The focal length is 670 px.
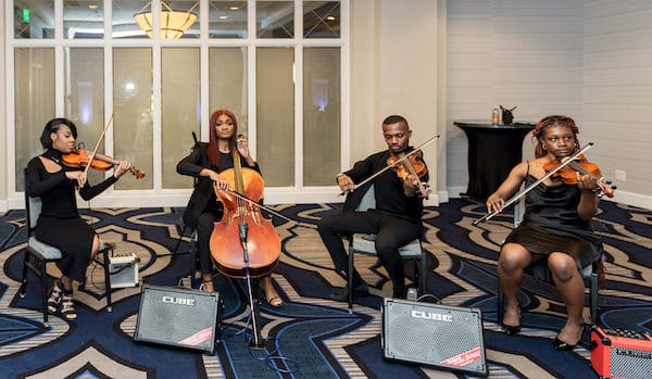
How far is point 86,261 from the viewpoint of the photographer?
3637 mm

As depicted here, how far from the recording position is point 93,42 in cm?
768

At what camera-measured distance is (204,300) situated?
3.16m

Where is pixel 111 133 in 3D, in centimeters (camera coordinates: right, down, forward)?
(-250, -66, 779)

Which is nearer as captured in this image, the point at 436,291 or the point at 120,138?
the point at 436,291

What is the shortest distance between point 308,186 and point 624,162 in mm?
3769

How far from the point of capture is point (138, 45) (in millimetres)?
7746

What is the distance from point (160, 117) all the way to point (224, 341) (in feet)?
16.5

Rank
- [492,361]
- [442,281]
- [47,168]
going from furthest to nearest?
[442,281]
[47,168]
[492,361]

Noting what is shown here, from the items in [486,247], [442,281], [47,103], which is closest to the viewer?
[442,281]

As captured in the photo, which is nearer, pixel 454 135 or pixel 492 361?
pixel 492 361

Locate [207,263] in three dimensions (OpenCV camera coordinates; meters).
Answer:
(-0.70, 0.44, 3.94)

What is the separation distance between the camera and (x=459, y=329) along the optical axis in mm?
2969

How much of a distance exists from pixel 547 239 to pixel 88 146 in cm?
593

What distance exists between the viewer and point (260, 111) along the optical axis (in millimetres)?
8039

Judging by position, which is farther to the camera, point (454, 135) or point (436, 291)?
point (454, 135)

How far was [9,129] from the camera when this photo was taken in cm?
757

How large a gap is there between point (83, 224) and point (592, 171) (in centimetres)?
282

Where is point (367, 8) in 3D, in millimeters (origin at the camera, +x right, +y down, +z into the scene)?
(498, -2158, 7938)

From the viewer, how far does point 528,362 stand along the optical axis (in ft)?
10.2

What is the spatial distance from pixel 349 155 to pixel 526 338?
4943 millimetres

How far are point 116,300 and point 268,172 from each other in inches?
168

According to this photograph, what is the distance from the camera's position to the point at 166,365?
3.01 metres
